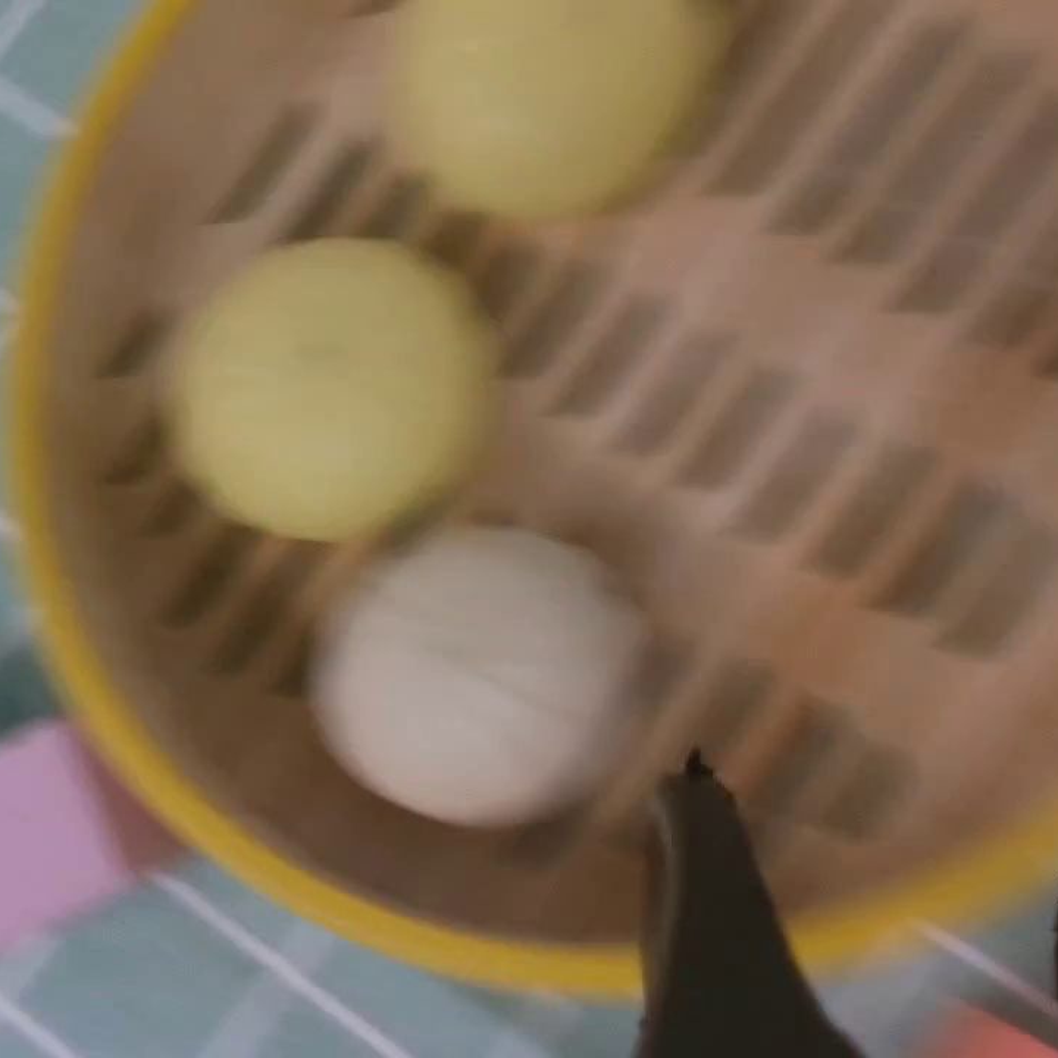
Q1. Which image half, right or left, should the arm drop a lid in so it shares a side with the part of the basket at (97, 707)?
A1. Left.

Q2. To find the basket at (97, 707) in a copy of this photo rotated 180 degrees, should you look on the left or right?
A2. Right.

